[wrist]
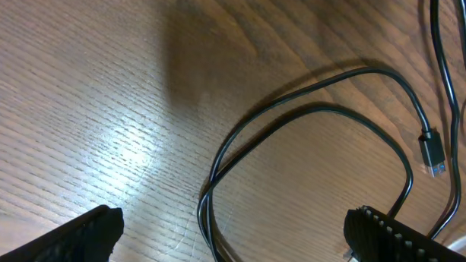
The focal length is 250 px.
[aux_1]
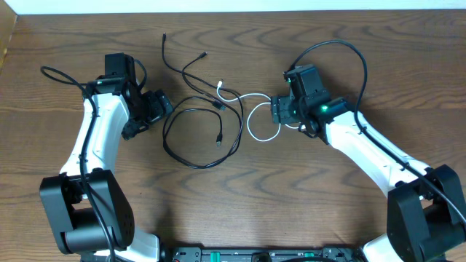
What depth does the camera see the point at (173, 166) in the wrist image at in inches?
7 inches
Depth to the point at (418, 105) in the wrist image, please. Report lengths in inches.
8 inches
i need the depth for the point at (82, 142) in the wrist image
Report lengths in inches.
7 inches
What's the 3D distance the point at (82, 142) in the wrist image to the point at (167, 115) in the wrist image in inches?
2 inches
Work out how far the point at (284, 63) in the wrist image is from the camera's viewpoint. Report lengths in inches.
7 inches
